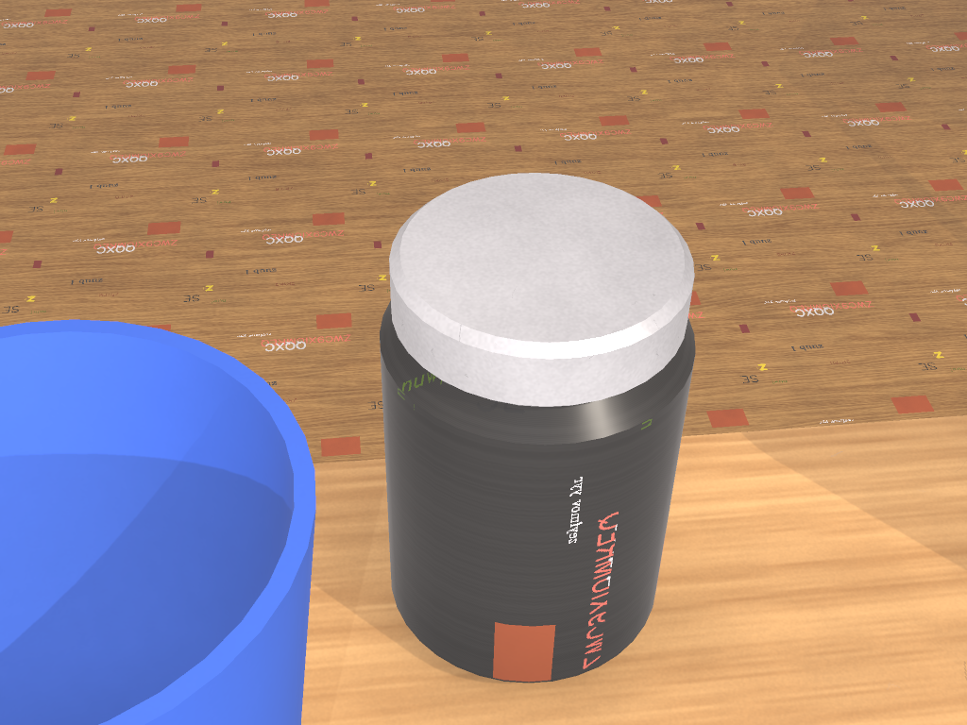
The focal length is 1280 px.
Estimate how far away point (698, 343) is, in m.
1.57
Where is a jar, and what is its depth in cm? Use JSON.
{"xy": [533, 420], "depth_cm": 22.8}
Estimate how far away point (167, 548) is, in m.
0.23
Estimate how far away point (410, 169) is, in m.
1.85
